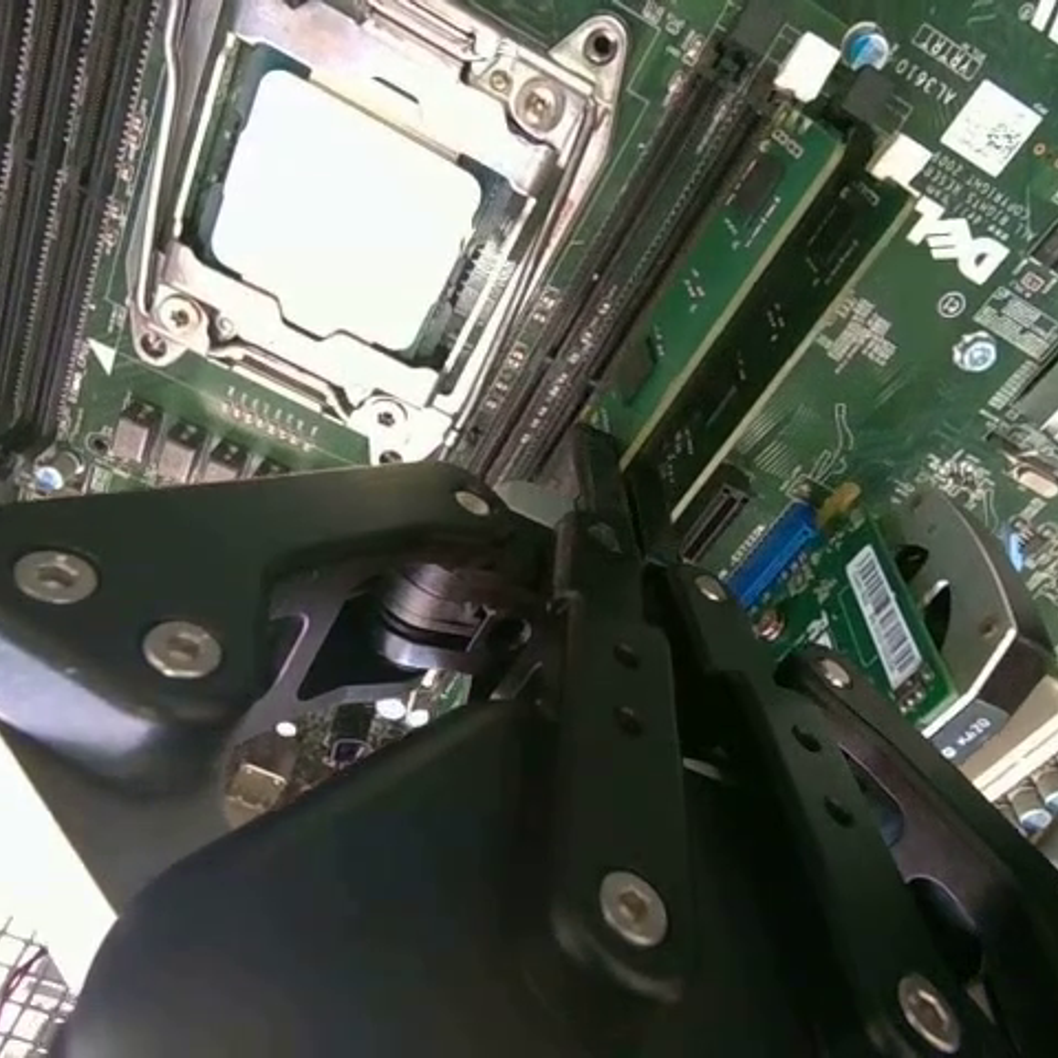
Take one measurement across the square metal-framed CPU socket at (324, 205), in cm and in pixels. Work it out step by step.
Real span ≈ 7.7 cm
Edges: (159, 173), (555, 250)
Span in the image = √((555 - 159)² + (250 - 173)²) = 403 px
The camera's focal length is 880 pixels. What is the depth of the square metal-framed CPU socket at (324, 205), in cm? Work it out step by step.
Distance = focal length · real span / span in the image = 880 · 7.7 / 403 = 16.8 cm
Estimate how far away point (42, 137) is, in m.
0.163
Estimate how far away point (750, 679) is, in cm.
10.6
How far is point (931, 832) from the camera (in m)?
0.103
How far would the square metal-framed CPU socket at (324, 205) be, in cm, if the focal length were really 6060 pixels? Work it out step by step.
Distance = focal length · real span / span in the image = 6060 · 7.7 / 403 = 115.8 cm
